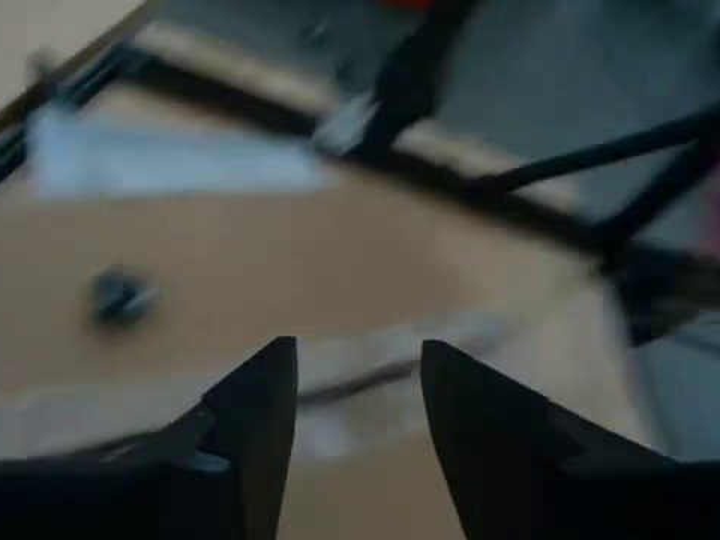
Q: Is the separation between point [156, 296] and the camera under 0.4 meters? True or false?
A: true
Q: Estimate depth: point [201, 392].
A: 21 centimeters
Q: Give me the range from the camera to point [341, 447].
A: 22 centimeters
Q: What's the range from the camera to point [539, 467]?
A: 6 centimeters
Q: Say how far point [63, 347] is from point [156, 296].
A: 5 centimeters
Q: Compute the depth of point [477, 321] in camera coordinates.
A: 29 centimeters
